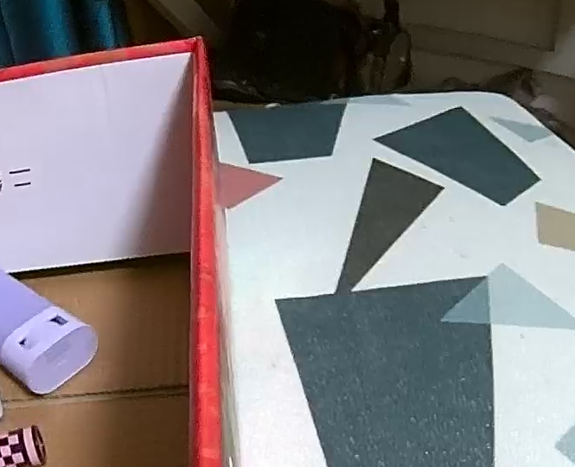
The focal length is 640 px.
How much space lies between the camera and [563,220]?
15.52 inches

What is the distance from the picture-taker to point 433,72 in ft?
3.603

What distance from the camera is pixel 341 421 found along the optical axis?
0.263 metres

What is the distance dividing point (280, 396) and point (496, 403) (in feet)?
0.318

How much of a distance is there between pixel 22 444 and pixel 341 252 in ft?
0.668

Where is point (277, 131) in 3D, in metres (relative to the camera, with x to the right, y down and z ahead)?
(-0.007, -0.080, 0.506)

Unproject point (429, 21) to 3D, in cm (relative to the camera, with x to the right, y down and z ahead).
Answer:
(24.9, -37.1, 106.7)

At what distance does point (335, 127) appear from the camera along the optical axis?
20.00 inches

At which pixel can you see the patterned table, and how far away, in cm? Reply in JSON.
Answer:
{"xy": [454, 291], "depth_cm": 33.5}

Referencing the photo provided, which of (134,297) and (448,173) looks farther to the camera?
(448,173)

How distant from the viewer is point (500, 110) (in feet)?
1.779

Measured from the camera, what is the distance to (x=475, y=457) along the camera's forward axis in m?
0.246

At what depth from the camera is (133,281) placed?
334 millimetres

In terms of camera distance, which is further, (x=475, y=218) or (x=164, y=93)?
(x=475, y=218)

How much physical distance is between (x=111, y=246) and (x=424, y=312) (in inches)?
6.54

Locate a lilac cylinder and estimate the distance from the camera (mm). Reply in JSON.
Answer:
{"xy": [22, 326], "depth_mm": 274}

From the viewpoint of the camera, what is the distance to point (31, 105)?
298 mm

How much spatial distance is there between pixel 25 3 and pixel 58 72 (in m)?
0.355

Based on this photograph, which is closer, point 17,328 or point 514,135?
point 17,328
